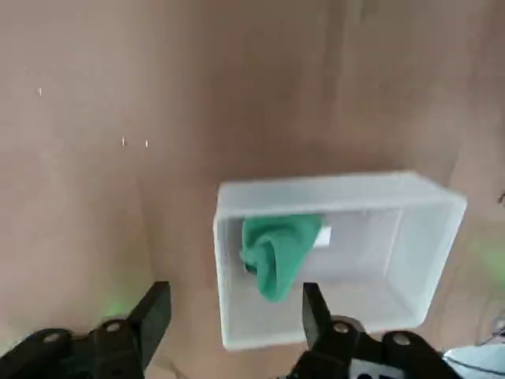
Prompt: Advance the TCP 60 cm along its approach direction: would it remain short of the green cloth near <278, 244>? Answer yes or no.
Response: No.

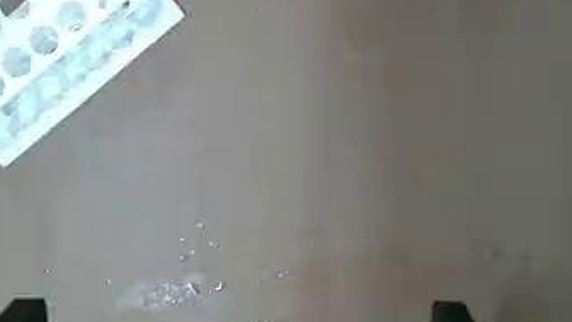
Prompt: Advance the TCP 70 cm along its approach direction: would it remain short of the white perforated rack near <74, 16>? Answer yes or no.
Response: No.

